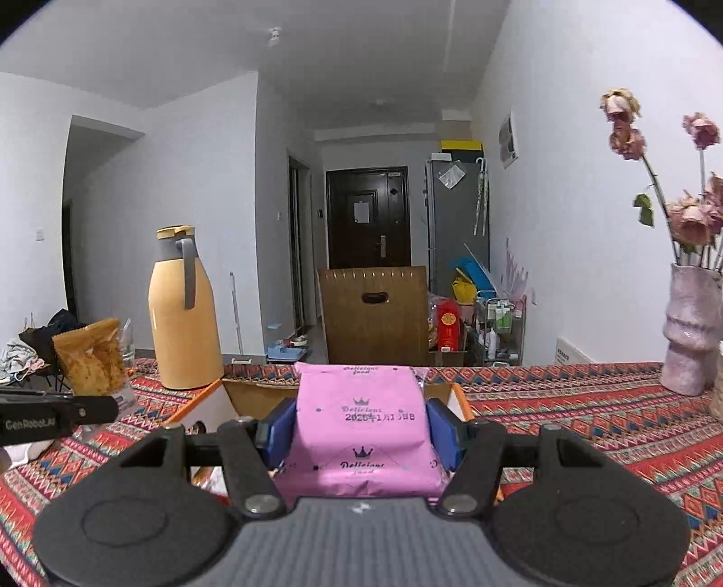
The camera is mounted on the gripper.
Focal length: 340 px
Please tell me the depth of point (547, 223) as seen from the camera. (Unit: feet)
4.7 ft.

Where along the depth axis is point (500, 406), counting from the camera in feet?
1.5 ft.

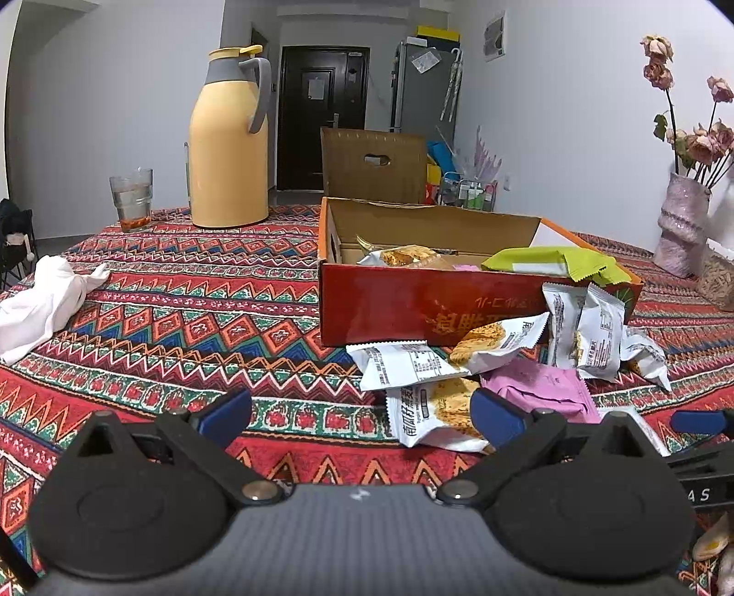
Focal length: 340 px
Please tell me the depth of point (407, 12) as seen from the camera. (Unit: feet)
10.2 ft.

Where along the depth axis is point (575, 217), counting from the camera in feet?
3.8 ft.

